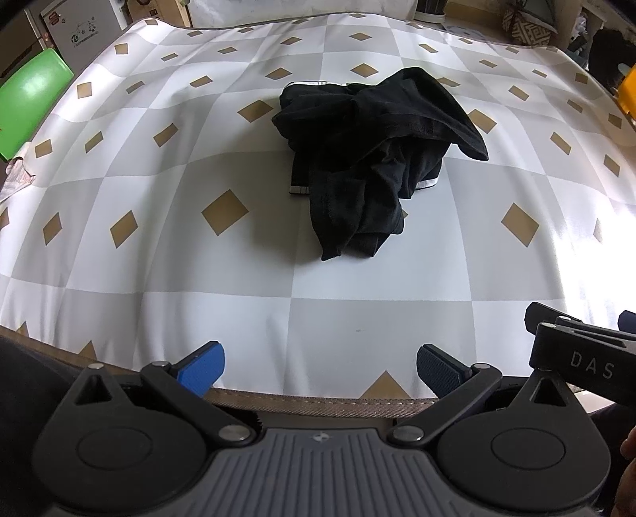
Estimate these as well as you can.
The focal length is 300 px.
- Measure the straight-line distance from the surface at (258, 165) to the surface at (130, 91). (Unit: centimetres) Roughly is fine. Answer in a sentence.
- distance from the surface at (258, 165) to the surface at (130, 91) is roughly 37 centimetres
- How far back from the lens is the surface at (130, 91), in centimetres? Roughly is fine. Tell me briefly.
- The surface at (130, 91) sits 37 centimetres from the camera.
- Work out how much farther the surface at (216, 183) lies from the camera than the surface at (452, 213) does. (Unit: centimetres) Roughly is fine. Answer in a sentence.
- The depth of the surface at (216, 183) exceeds that of the surface at (452, 213) by 4 centimetres.
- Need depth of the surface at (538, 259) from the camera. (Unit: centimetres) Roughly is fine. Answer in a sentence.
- The distance between the camera and the surface at (538, 259) comes out to 20 centimetres.
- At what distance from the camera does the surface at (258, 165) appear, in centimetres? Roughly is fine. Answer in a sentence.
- The range from the camera to the surface at (258, 165) is 26 centimetres.
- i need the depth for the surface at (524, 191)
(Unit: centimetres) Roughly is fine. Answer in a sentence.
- In this image, the depth of the surface at (524, 191) is roughly 23 centimetres.
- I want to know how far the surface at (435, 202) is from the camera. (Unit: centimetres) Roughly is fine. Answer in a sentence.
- The surface at (435, 202) lies at roughly 23 centimetres from the camera.
